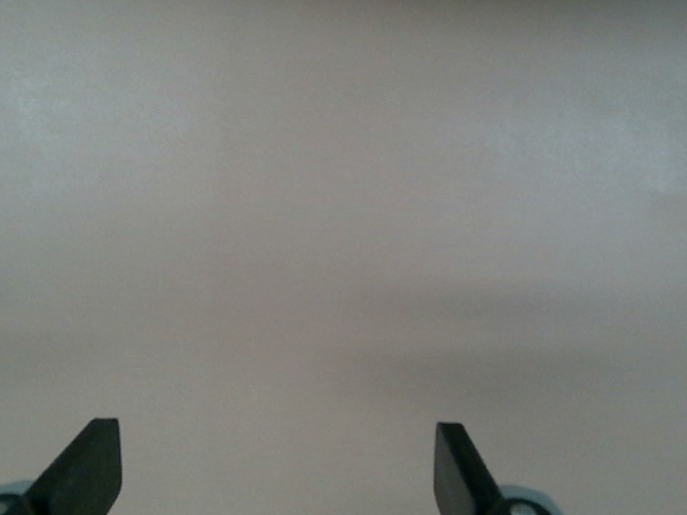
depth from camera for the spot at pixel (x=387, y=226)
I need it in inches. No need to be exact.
22 in
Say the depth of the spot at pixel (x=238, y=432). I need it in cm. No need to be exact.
58 cm
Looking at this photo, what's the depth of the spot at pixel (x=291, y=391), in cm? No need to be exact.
58 cm
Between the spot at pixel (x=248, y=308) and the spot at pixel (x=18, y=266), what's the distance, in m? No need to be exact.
0.24 m
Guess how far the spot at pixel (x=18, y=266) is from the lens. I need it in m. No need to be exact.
0.53 m
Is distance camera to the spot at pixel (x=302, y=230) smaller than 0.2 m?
nope
